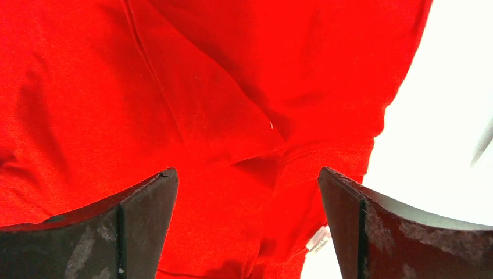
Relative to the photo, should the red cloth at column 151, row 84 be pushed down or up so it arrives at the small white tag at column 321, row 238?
Down.
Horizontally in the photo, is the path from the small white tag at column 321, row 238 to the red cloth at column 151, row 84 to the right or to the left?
Left.
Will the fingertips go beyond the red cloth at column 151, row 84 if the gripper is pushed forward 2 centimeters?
No.
